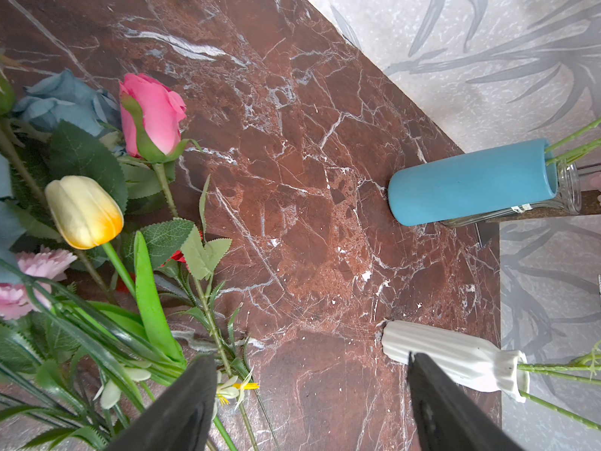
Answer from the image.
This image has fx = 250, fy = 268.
Question: How far away along the pointing direction is the yellow tulip at pixel (82, 211) from the gripper fingertips?
1. 30.5in
2. 6.7in
3. 3.2in
4. 14.3in
Answer: 3

Question: The gripper must shift which way to line up with the pink rosebud at pixel (153, 113), left or right?
1. right
2. left
Answer: 2

Question: You're trying to reach the yellow tulip at pixel (82, 211). Move left or right?
1. right
2. left
Answer: 2

Question: How far ahead of the fingertips, along the gripper's axis, is the pink rosebud at pixel (153, 113)?
1. 5.4in
2. 11.3in
Answer: 1

Question: Along the gripper frame's vertical axis, how far is the yellow tulip at pixel (82, 211) from where the gripper points?
1. 1.0in up
2. 1.0in down
Answer: 1

